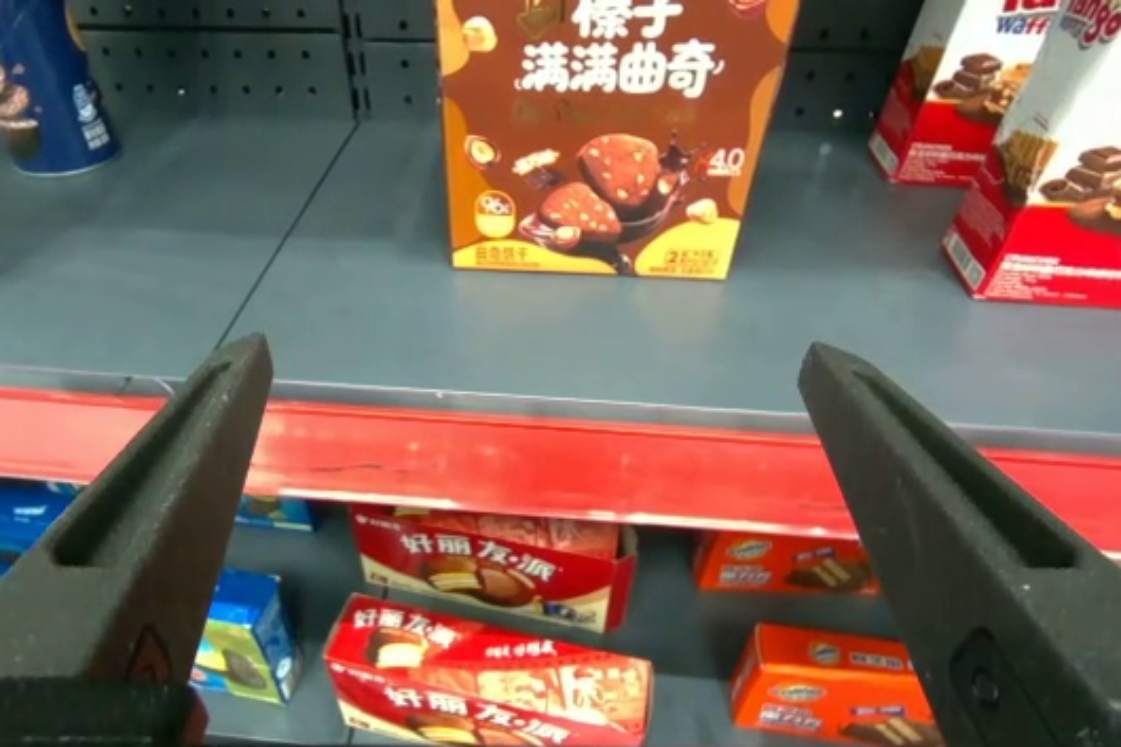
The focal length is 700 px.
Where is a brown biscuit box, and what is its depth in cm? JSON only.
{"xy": [610, 94], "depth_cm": 27.4}
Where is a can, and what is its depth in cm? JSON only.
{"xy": [17, 34], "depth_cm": 37.4}
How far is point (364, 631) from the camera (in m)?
0.522
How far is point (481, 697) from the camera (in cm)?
49.2
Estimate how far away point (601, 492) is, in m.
0.279
